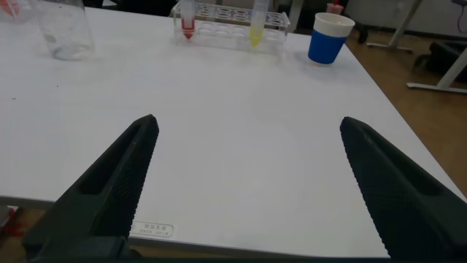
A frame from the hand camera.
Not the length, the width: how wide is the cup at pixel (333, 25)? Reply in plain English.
Probably around 2.6 in.
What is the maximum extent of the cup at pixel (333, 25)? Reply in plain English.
3.9 in or so.
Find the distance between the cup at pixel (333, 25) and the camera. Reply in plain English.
Roughly 17.6 in.
